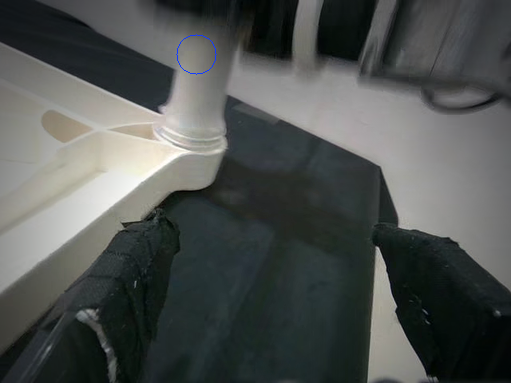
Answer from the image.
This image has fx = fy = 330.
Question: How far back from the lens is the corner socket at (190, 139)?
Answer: 257 millimetres.

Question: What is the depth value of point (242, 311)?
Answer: 206 millimetres.

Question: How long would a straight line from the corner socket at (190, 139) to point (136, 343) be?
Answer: 201 millimetres.

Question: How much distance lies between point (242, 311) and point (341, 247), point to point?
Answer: 127 millimetres.

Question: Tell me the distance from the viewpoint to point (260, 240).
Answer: 265 millimetres.

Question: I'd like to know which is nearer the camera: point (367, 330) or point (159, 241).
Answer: Point (159, 241).

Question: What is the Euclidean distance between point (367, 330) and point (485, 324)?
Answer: 187 millimetres.

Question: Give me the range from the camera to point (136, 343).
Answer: 72 millimetres.

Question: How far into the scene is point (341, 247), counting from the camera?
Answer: 295 millimetres.

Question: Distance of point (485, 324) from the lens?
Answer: 61 millimetres.

